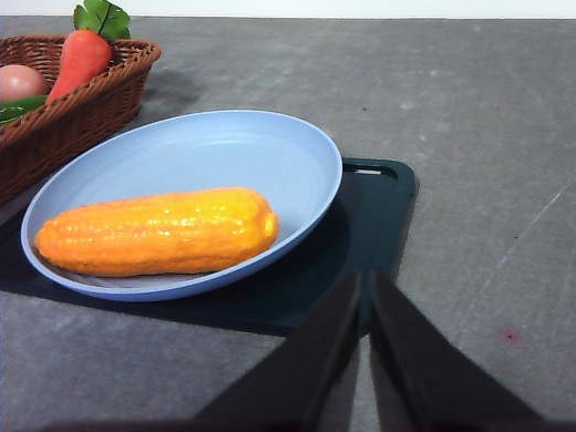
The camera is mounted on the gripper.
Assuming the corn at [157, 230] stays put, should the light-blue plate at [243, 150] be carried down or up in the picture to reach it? Down
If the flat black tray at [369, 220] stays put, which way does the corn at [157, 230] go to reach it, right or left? Right
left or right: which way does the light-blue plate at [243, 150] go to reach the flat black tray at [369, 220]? Right
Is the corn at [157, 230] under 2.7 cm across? No
